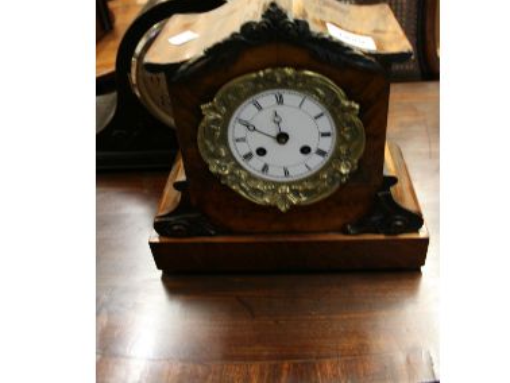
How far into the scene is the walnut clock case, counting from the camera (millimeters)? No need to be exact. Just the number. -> 757
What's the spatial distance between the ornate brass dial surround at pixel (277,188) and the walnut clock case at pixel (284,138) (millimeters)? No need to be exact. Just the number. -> 53
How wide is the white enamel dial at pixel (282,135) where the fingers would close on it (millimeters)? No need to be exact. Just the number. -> 96
